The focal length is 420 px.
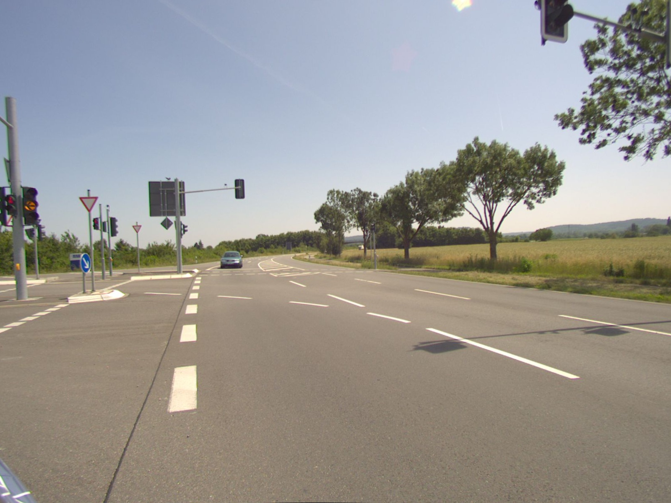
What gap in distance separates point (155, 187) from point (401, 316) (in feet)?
74.9

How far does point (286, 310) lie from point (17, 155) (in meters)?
9.72

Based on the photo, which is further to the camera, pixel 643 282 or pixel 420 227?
pixel 420 227

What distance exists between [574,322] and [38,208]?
1473 centimetres

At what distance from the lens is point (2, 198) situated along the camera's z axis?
40.0 feet

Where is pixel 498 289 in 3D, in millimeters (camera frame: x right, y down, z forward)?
(6086, 1377, 15907)

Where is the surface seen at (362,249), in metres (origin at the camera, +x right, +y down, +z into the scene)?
(3.83, -0.25, 58.79)

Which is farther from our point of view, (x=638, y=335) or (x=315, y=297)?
(x=315, y=297)

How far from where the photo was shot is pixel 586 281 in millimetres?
21646

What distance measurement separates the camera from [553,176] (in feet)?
92.7

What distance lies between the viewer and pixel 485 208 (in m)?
32.9

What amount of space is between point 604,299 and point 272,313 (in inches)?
382

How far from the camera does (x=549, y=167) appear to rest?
28.2m

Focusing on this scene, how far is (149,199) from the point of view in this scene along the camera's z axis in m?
26.9

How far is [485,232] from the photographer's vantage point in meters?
31.4

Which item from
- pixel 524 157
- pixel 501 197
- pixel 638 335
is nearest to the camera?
pixel 638 335

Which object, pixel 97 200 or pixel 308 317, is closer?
pixel 308 317

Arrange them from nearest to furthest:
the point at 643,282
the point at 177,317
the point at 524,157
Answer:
the point at 177,317 → the point at 643,282 → the point at 524,157

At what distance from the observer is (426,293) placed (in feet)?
46.3

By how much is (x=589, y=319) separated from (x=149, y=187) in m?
25.8

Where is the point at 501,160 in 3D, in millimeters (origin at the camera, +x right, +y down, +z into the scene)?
(11826, -6284, 30260)

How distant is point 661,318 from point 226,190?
2425cm

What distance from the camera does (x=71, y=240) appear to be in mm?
51379
